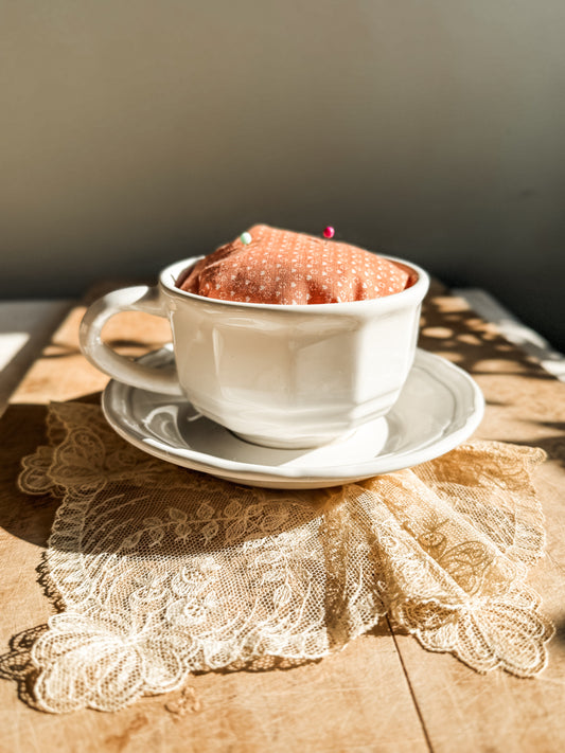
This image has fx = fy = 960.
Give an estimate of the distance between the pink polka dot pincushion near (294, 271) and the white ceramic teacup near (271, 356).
1.4 in
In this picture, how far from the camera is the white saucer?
15.2 in
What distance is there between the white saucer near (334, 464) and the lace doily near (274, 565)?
2.2 in
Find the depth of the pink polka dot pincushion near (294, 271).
14.5 in
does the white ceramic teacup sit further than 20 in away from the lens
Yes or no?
No
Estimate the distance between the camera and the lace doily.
13.6 in
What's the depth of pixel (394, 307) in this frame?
14.2 in
